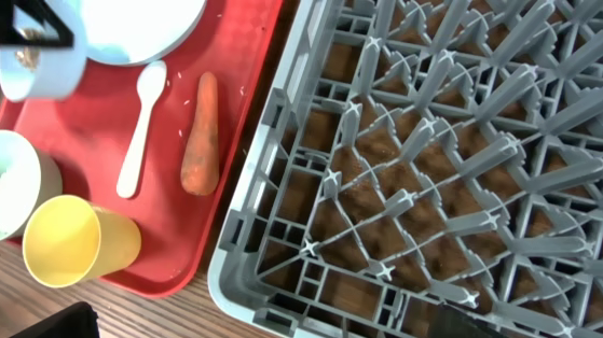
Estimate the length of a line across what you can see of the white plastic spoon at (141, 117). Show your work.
Physical size ≈ 15.3 cm
Endpoints: (120, 195), (157, 61)
Size in pixels = √((157 - 120)² + (195 - 61)²) = 139 px
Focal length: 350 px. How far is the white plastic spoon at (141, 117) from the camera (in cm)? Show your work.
Distance from the camera = focal length × physical size / size in pixels = 350 × 15.3 / 139 = 38.5 cm
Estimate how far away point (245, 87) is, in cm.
36.9
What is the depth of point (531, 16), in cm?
25.0
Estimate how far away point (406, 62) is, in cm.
31.0
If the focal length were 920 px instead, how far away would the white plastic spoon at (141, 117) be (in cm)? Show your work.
Distance from the camera = focal length × physical size / size in pixels = 920 × 15.3 / 139 = 101.3 cm
